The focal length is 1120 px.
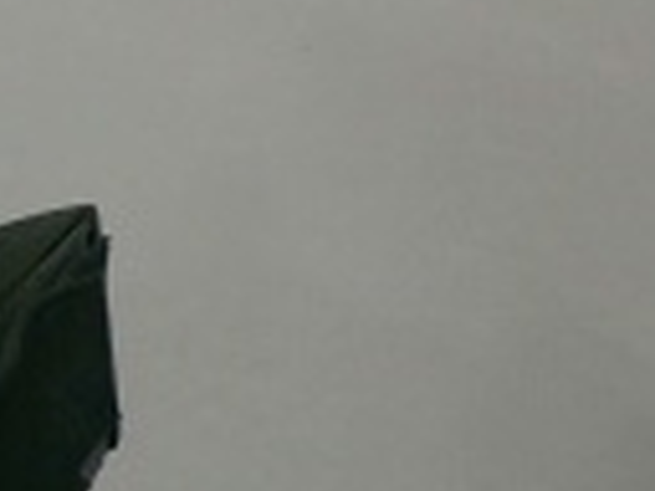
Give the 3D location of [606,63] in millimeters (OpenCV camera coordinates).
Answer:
(44, -29, 170)

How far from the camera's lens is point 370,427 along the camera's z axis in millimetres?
152

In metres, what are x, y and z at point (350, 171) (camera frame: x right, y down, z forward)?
(0.004, -0.011, 0.170)

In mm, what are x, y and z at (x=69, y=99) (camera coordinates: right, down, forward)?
(-41, -24, 185)

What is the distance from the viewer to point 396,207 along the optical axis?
0.166 m

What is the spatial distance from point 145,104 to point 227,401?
2.07 inches

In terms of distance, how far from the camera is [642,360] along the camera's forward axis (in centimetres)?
14.9

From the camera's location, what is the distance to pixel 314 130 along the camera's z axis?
0.174 meters

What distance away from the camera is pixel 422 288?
160 millimetres

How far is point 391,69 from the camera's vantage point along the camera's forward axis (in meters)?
0.177

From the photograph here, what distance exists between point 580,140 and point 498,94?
0.049 ft

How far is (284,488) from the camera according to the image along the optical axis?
15.1 cm

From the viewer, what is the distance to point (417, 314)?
0.519ft

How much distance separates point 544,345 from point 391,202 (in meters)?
0.032

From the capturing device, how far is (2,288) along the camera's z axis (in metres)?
0.085

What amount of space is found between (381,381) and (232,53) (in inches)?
2.44
